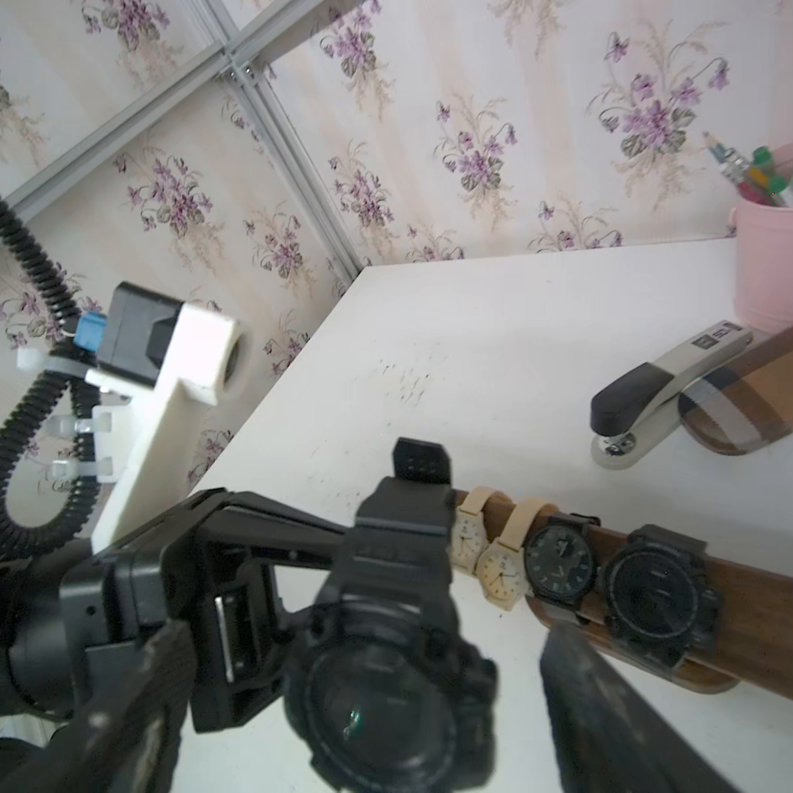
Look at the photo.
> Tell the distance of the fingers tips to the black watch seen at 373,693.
I estimate 1.5 centimetres.
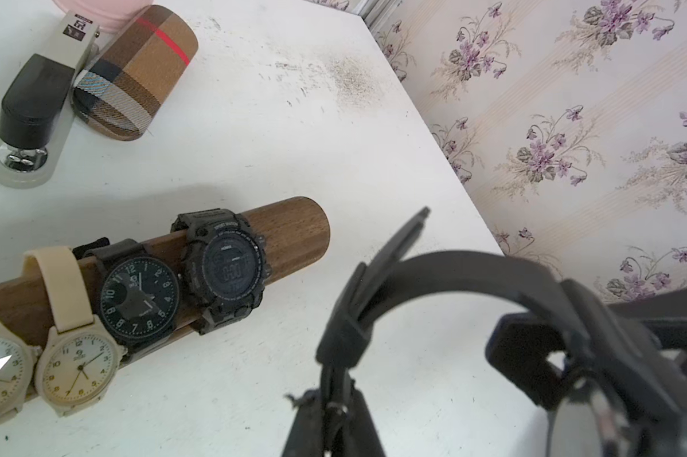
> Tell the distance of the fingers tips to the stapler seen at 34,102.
I estimate 26.0 centimetres.
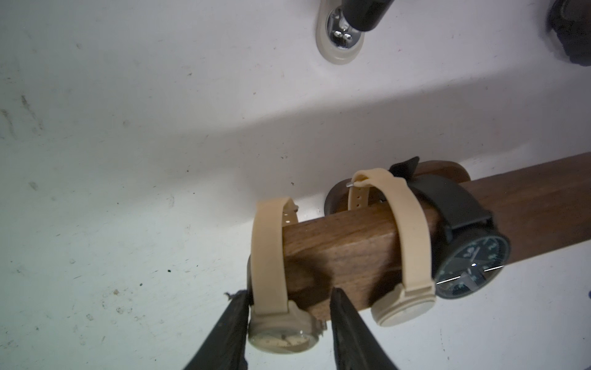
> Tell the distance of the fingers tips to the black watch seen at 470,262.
I estimate 8.4 centimetres.
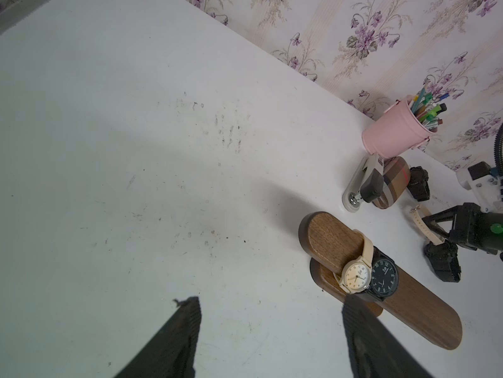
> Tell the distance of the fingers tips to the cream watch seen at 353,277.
I estimate 16.7 centimetres.
